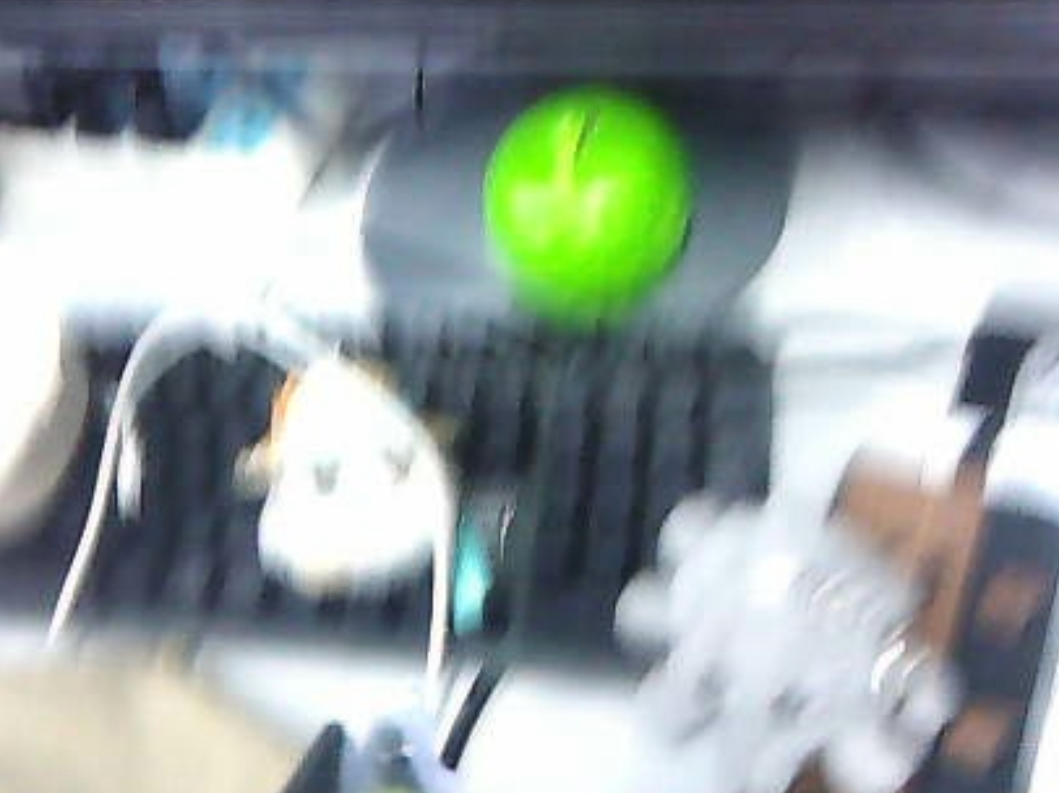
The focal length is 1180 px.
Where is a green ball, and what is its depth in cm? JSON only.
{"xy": [590, 173], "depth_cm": 44.1}
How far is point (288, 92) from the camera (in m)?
0.608
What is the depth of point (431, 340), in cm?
45.7
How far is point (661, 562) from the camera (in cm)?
38.2
